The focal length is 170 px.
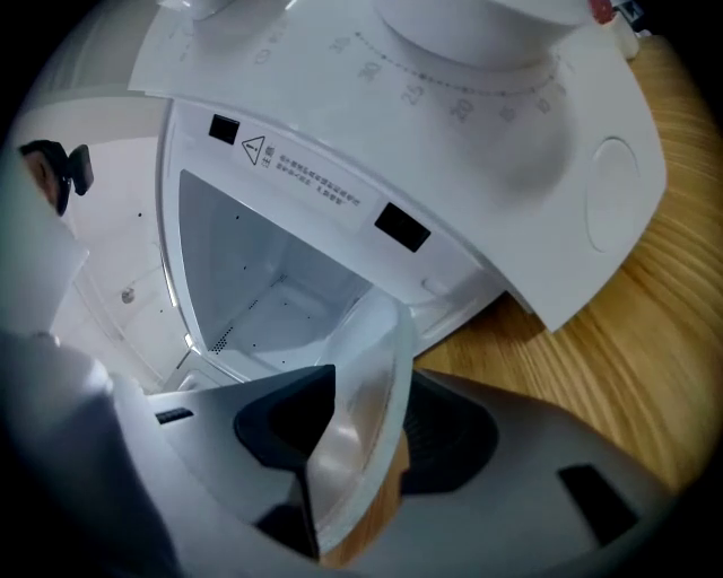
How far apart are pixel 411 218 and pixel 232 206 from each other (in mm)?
203

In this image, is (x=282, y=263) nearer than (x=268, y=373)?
No

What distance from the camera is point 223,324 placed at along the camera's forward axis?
23.3cm

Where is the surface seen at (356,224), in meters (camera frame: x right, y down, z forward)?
(-0.005, -0.026, 0.072)

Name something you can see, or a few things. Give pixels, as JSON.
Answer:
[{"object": "plate", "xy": [364, 396]}]

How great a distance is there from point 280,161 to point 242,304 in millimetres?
315

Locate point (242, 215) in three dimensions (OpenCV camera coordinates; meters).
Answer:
(-0.159, -0.088, 0.181)

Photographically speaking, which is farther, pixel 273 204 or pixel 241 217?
pixel 241 217

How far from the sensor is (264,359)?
26.6 centimetres

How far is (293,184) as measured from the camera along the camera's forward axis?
65 millimetres

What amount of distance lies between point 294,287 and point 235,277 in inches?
6.65

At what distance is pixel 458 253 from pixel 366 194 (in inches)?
1.85

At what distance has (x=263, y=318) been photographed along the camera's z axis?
316mm

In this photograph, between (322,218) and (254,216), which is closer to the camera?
(322,218)

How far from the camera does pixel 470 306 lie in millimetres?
84

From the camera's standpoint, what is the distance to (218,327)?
0.727 ft

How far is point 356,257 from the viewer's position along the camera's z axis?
0.08 meters

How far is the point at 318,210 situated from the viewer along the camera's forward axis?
0.07 metres
